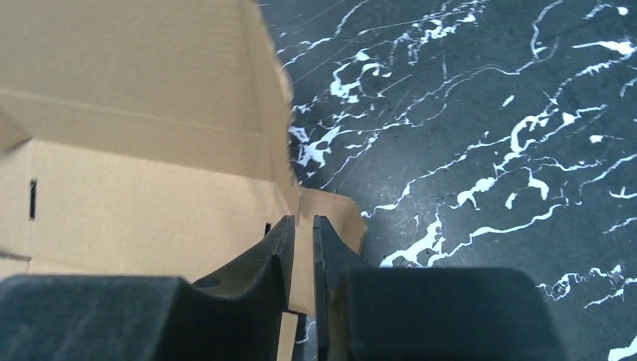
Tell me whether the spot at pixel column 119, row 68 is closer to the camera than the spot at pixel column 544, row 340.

no

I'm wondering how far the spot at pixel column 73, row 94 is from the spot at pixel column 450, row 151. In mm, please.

around 236 mm

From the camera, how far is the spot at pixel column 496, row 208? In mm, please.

around 218 mm

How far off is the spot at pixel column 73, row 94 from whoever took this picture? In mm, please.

around 181 mm

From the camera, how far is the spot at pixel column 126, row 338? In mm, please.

around 30 mm

